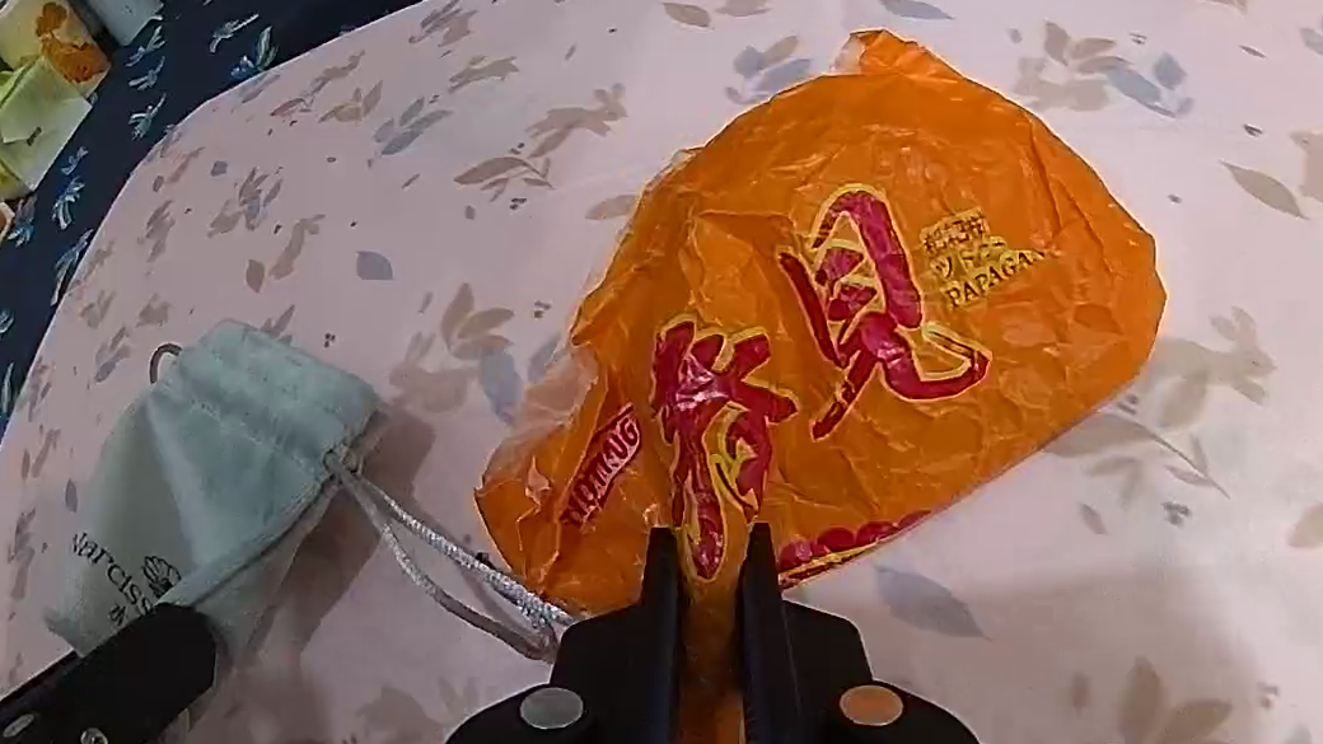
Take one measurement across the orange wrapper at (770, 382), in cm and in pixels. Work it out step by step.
Physical size ≈ 6.5 cm
Edge pixels: (620, 241), (917, 520)
Size in the image = √((917 - 620)² + (520 - 241)²) = 407 px
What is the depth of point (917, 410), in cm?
11.3
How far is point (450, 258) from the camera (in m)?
0.194
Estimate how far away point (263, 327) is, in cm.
21.5
